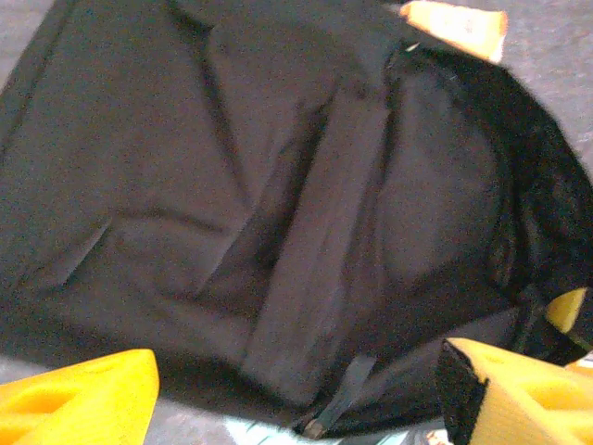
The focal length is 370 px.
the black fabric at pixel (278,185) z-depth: 24 cm.
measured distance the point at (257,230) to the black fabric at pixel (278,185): 3 cm.
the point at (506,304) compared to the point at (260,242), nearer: The point at (260,242).
